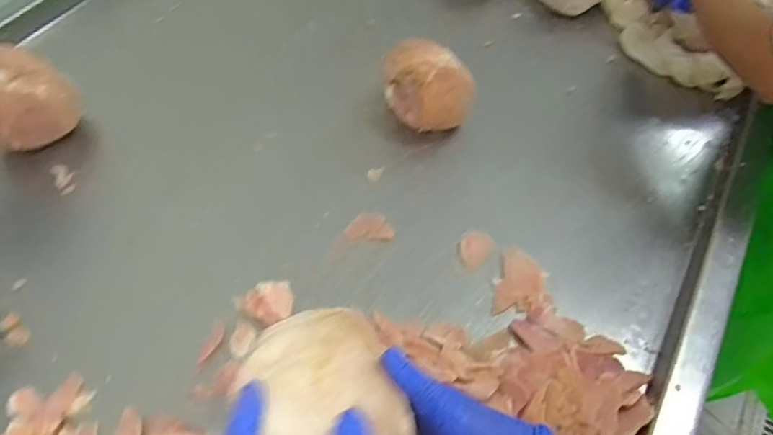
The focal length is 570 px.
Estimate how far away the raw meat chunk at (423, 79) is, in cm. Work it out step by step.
Edge pixels: (428, 39), (428, 131)
Real span ~ 12.6 cm
Span in the image = 131 - 39 = 92 px
Depth = focal length * real span / span in the image = 570 * 12.6 / 92 = 78.1 cm
